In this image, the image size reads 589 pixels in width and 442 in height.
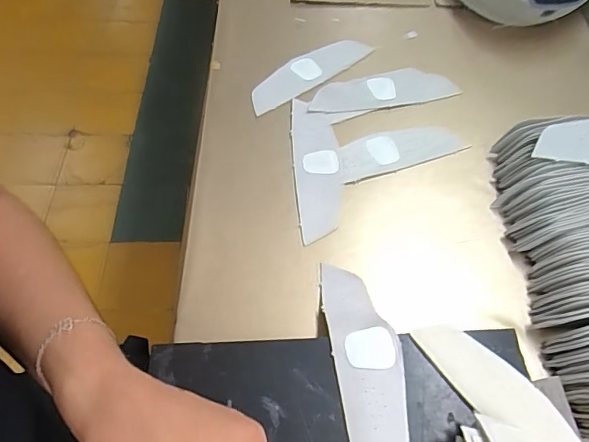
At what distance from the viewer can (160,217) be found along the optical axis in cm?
137.1

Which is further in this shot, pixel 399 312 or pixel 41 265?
pixel 399 312

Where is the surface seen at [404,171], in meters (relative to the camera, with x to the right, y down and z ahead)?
(0.121, -0.054, 0.499)

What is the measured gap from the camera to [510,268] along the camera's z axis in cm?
44.2

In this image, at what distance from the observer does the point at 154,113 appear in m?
1.538

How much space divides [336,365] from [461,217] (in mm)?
212

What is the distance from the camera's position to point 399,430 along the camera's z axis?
33.9cm

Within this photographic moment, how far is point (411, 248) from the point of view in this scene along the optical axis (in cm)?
45.4

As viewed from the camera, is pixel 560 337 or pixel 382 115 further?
pixel 382 115

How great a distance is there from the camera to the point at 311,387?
1.160 feet

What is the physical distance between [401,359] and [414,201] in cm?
17.9

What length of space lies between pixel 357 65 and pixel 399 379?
400 millimetres

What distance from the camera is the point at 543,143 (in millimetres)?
450

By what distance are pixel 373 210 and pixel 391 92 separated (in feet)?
0.568

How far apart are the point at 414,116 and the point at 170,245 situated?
2.918 ft

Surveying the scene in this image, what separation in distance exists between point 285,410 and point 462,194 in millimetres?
287

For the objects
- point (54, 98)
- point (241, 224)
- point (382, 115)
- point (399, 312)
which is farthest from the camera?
point (54, 98)

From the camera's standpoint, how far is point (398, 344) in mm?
372

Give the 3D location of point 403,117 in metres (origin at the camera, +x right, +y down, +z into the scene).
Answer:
(0.130, -0.123, 0.539)

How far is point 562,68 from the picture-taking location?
602 mm

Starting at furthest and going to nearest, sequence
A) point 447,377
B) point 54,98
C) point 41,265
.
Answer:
point 54,98 → point 447,377 → point 41,265

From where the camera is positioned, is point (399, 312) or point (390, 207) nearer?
point (399, 312)

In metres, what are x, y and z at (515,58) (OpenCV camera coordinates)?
(0.296, -0.217, 0.606)
